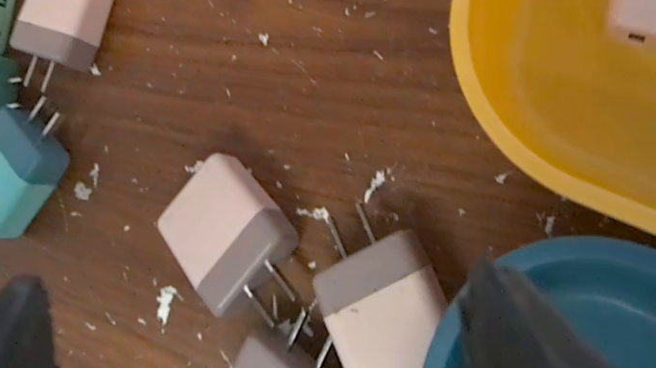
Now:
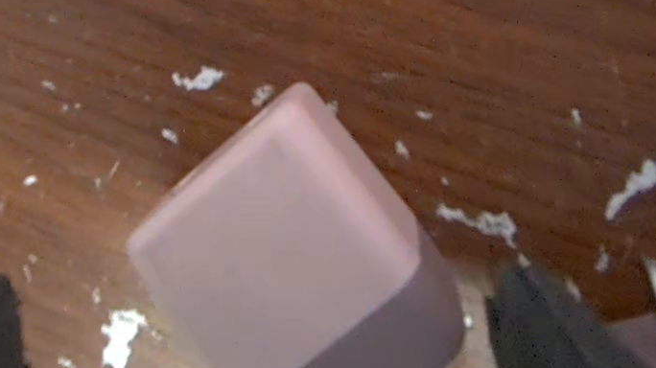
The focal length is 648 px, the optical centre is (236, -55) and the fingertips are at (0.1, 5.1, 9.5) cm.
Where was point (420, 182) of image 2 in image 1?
[288, 198]
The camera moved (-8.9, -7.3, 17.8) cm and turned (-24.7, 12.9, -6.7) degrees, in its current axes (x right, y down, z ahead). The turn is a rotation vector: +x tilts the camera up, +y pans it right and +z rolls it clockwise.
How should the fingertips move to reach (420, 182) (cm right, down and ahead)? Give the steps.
Same point in image 1: (288, 198)
Lens distortion: small
Corrected for the turn = (288, 198) rotated by (24.7, -12.9, 6.7) degrees = (129, -97)
Shift in x = 129 - 420 = -291 px
Pixels from centre = 129 - 236 = -107 px
Depth = (focal length · move right - pixels from centre · move ahead) / shift = (648 · (-8.9) - (-107) · 17.8) / (-291) = (-5767.2 - (-1904.6)) / (-291) = -3862.6 / (-291) = 13.3 cm
Right of the camera ≈ 3.8 cm
Down from the camera ≈ 4.5 cm
From the fingertips = (right, down, depth) - fingertips = (3.8, 4.5, 13.3) - (0.1, 5.1, 9.5) = (3.7, -0.6, 3.8) cm
Between the fingers? no
